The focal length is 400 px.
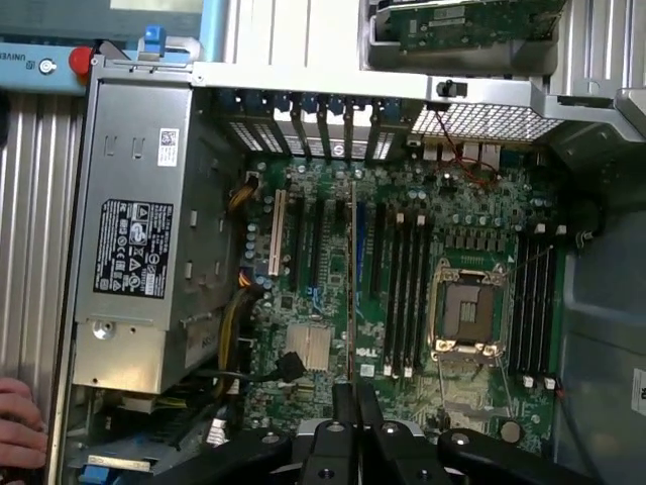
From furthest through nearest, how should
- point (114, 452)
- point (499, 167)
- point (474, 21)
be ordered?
point (499, 167)
point (474, 21)
point (114, 452)

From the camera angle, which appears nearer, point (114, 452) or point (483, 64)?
point (114, 452)

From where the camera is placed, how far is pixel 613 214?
332mm

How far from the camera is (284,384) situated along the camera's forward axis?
40.5cm

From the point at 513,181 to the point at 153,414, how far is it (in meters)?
0.41

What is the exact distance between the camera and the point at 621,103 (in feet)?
0.85

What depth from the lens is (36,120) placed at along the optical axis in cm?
44.3

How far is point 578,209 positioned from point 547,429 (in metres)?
0.22

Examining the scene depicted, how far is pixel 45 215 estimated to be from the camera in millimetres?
436

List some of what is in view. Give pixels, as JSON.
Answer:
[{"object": "ram", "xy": [351, 263]}]

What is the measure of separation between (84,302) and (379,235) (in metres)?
0.26

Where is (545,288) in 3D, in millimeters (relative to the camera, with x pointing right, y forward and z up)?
(222, 392, -41)

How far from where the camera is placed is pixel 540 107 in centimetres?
26.1

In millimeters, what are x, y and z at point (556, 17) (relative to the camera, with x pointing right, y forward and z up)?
(208, 348, 203)

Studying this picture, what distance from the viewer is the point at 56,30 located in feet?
1.36

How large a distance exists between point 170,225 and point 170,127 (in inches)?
2.62

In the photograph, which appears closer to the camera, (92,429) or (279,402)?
(92,429)

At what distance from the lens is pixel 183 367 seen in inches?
11.84
